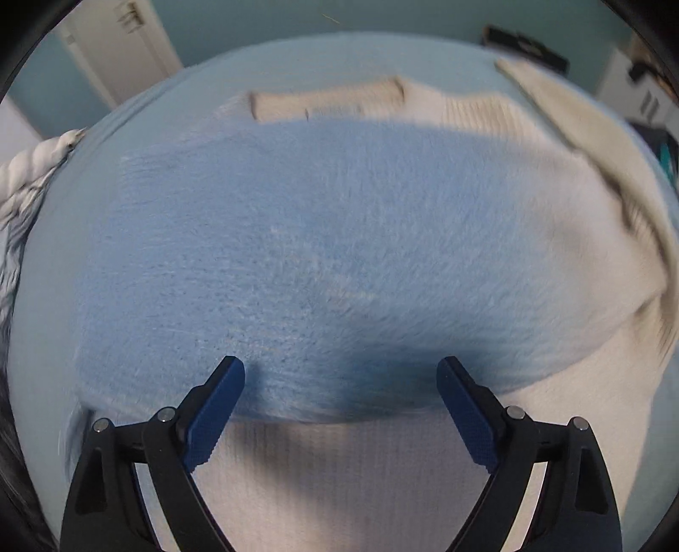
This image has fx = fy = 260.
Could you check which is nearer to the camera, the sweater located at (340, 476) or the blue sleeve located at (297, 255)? the sweater
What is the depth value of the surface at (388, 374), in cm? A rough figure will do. 11 cm
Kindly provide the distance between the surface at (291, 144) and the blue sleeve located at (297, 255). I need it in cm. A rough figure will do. 9 cm
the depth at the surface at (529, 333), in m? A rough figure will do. 0.10 m
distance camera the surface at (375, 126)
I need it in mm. 164 mm
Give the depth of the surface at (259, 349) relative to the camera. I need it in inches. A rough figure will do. 5 in
